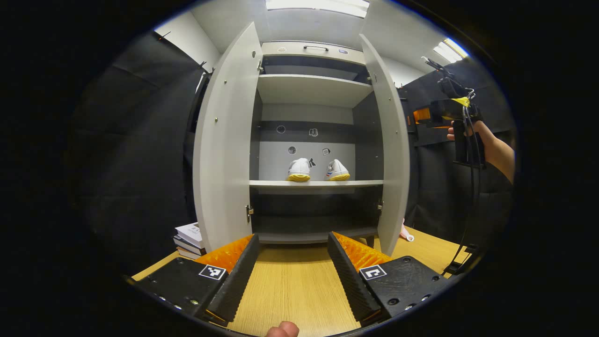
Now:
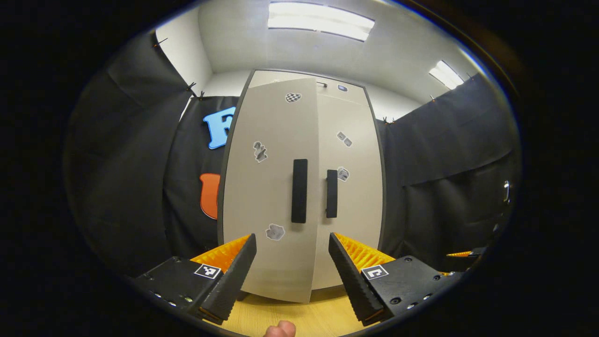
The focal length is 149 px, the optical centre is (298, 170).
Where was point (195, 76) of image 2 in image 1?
[204, 56]
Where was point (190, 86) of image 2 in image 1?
[201, 65]
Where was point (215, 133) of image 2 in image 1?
hidden
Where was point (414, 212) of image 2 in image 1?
[426, 175]
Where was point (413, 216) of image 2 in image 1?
[426, 178]
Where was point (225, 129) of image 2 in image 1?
hidden
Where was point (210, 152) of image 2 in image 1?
hidden
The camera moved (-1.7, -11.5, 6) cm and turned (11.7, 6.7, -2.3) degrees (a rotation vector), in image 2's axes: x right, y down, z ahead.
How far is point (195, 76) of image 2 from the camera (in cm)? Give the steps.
Match in image 1: (204, 56)
Lens distortion: too large to triangulate
Estimated depth ~ 108.7 cm
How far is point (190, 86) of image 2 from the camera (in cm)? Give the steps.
Match in image 1: (201, 65)
Lens distortion: too large to triangulate
Estimated depth ~ 73.5 cm
